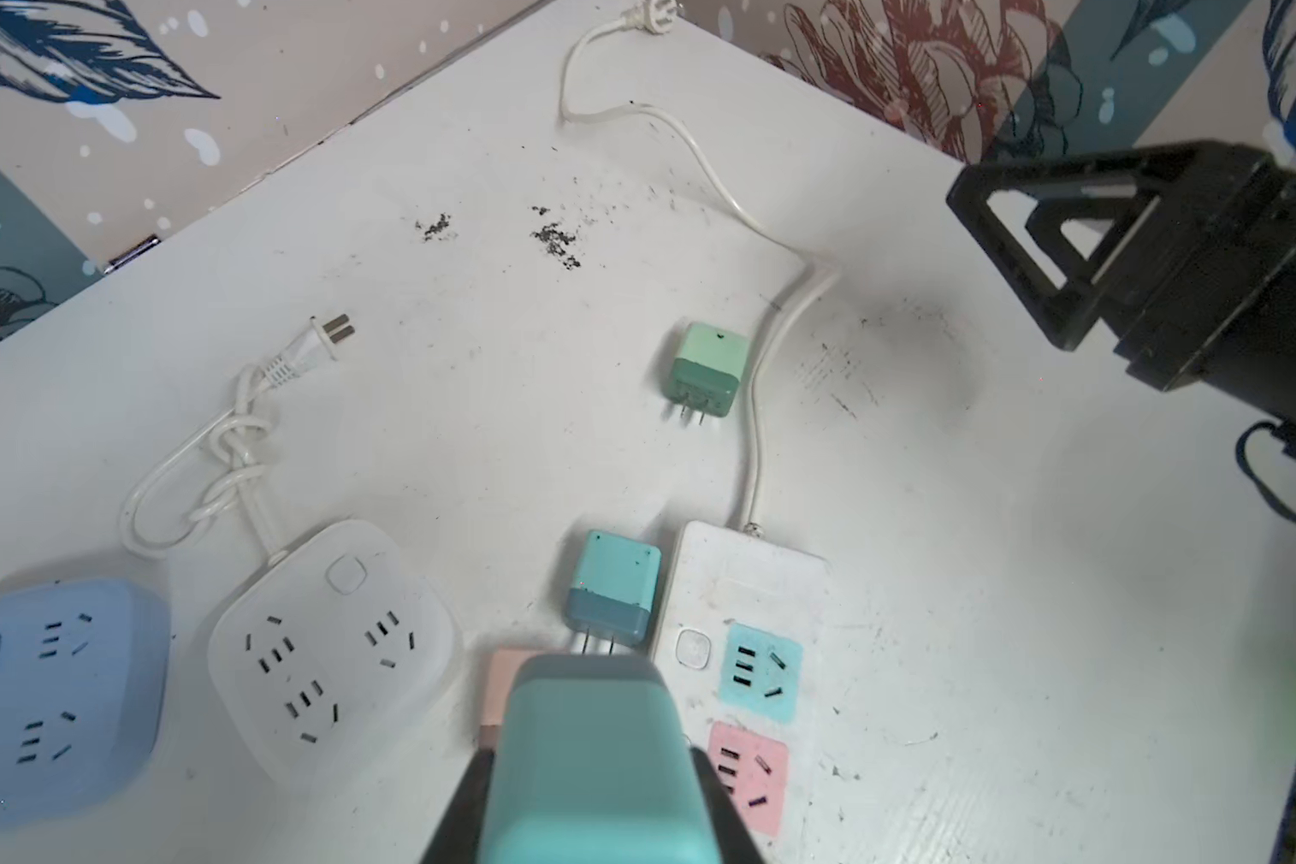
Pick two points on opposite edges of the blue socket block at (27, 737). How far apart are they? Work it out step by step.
Real size ≈ 10.1 cm
Edge pixels: (11, 593), (37, 821)
Apparent size = sqrt((37 - 11)^2 + (821 - 593)^2) = 229 px
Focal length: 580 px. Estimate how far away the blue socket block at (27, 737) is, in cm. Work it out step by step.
Depth = focal length * real size / apparent size = 580 * 10.1 / 229 = 25.6 cm
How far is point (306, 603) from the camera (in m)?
0.279
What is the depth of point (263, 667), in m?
0.266
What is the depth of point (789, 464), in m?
0.347
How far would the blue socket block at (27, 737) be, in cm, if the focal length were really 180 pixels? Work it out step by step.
Depth = focal length * real size / apparent size = 180 * 10.1 / 229 = 7.9 cm
